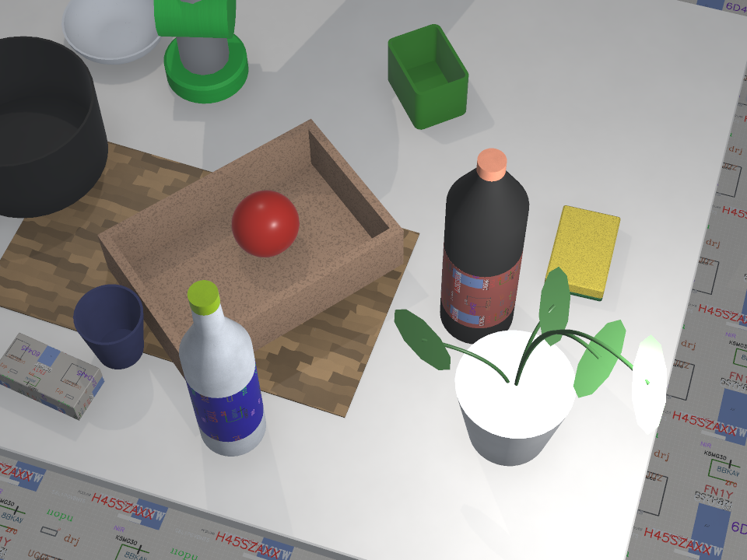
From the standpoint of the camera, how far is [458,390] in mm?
1518

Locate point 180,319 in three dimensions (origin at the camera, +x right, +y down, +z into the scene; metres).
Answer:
(-0.230, 0.047, 1.694)

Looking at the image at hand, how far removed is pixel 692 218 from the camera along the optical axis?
1.766 m

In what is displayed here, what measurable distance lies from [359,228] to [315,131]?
131 millimetres

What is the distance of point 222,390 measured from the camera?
146.6cm

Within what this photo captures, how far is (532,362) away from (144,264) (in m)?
0.506

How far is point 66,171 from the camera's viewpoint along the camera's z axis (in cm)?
172.8

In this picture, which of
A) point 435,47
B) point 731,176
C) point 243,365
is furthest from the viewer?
point 731,176

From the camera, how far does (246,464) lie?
160.3 cm

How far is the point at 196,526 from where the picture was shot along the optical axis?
2.547m

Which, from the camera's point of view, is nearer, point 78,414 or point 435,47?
point 78,414

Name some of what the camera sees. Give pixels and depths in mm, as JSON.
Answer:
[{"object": "bowl", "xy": [110, 29], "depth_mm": 1929}, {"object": "box", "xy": [50, 376], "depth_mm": 1625}]

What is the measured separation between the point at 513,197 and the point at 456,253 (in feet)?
0.333

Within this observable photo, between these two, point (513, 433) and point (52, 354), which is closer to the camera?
point (513, 433)

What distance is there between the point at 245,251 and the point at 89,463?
0.323 m

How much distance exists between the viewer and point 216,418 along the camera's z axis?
1.523 m

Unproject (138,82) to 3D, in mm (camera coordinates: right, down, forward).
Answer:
(-312, -263, 1887)

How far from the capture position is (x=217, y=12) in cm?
173.9
